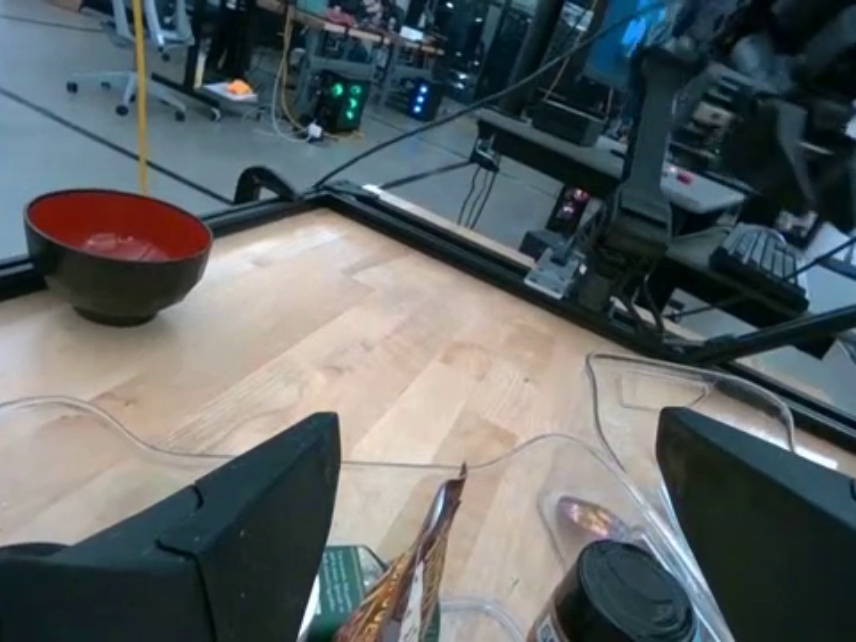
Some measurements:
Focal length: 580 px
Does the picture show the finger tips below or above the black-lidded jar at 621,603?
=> above
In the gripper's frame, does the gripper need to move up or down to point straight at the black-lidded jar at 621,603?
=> down
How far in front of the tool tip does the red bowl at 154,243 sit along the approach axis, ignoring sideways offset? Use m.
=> 0.332
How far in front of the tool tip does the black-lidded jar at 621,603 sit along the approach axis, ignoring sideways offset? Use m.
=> 0.054
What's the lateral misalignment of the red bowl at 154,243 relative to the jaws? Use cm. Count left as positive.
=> +22.8
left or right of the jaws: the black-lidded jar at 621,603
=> right
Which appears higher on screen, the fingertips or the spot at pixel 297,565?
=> the fingertips
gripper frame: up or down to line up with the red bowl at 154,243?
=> down
